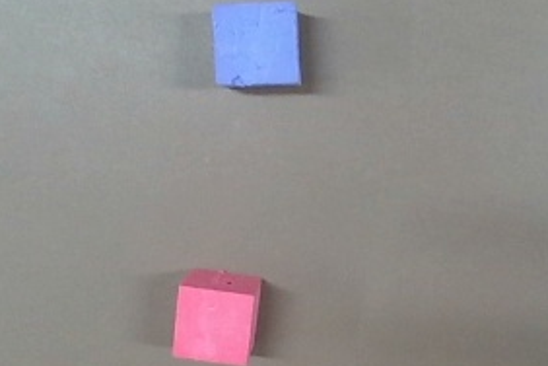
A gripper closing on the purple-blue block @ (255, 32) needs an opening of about 6.2 centimeters.
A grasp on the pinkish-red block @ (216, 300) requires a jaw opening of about 6.2 centimeters.
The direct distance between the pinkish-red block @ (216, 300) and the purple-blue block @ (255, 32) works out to 20.6 centimeters.
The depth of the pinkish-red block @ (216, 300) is 59.0 centimeters.
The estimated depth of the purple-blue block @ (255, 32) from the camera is 55.4 centimeters.
